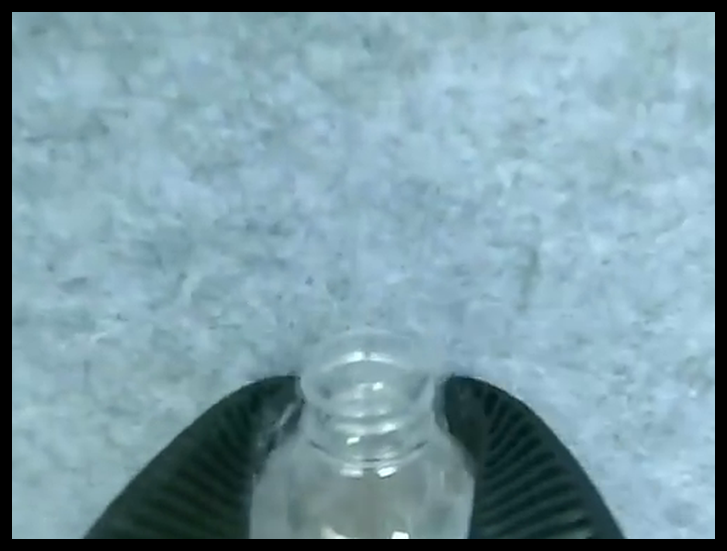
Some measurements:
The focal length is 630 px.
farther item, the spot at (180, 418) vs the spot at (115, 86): the spot at (180, 418)
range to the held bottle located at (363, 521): 4.9 in
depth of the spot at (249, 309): 4.5 in
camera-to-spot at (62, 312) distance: 4.6 in
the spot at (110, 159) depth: 4.1 in
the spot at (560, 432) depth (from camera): 4.8 in
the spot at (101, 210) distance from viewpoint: 4.3 in
